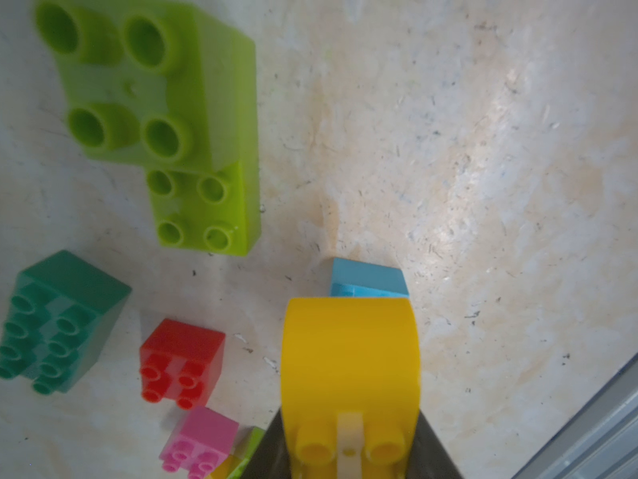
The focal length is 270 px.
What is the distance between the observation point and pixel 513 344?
129 mm

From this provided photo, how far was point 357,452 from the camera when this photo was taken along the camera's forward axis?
6.3 cm

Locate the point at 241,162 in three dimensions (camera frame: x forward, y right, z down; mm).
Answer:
(87, -24, -22)

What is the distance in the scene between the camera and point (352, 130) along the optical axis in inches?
3.75

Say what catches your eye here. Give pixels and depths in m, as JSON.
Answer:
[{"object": "red square", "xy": [181, 356], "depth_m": 0.126}, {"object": "blue brick", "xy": [368, 277], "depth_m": 0.108}, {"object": "yellow lego brick", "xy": [349, 365], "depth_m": 0.062}, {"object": "pink square", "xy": [199, 440], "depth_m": 0.156}]

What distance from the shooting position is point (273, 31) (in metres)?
0.09

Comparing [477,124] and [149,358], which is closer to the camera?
[477,124]

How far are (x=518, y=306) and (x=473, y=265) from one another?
0.03 m

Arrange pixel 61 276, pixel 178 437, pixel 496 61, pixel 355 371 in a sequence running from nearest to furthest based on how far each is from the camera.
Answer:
1. pixel 355 371
2. pixel 496 61
3. pixel 61 276
4. pixel 178 437

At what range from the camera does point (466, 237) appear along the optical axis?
0.352 ft

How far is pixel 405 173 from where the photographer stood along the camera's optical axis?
3.91 inches

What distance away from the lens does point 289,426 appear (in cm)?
6.4

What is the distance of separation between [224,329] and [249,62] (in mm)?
111

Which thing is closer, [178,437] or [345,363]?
[345,363]

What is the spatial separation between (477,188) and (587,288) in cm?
7.5

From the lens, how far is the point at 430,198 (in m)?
0.10

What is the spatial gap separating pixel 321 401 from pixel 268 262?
6.8 cm

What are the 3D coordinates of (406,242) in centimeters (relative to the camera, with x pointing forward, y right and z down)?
(11.1, 3.8, 0.1)
